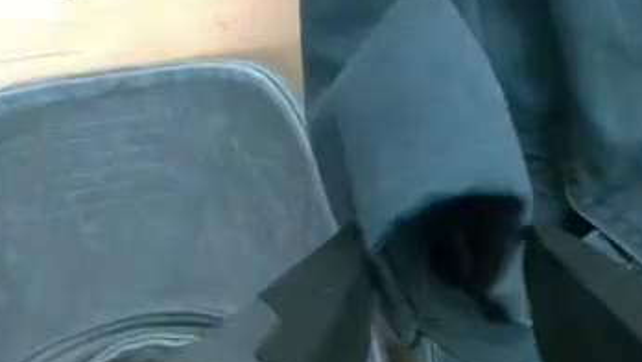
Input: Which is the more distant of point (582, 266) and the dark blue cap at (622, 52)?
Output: The dark blue cap at (622, 52) lies farther out.
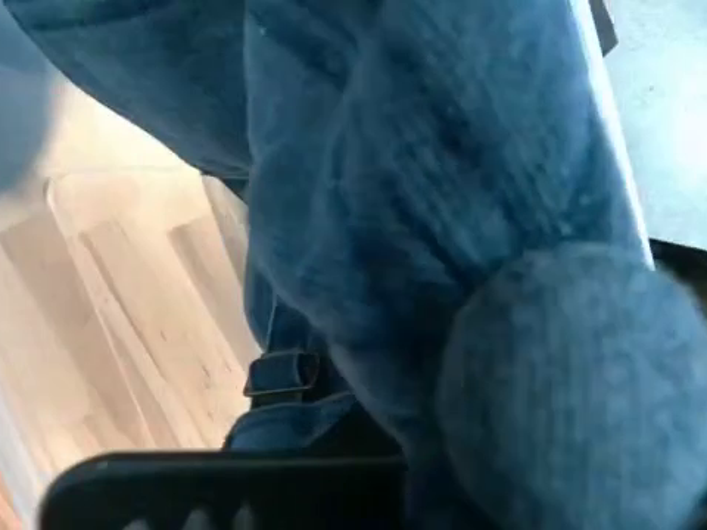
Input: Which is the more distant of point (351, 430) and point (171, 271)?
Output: Point (171, 271) lies farther out.
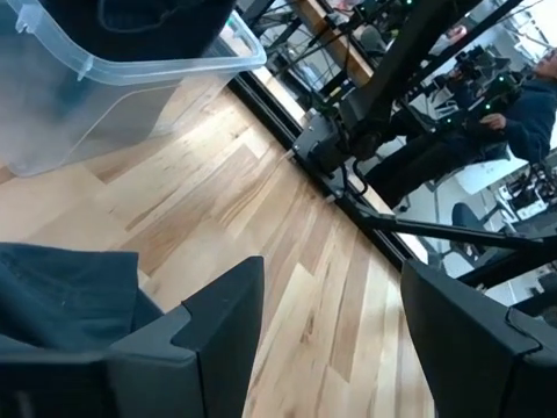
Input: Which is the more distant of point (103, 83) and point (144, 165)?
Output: Point (144, 165) lies farther out.
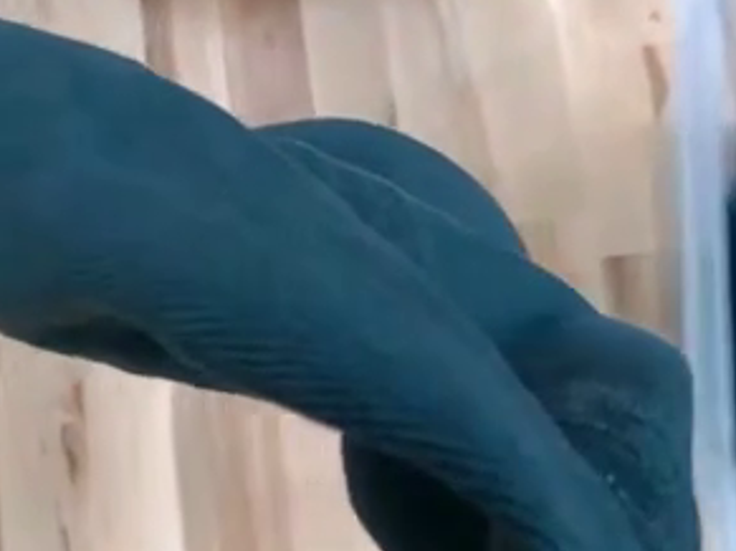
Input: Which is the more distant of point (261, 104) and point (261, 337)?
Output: Point (261, 104) lies farther out.
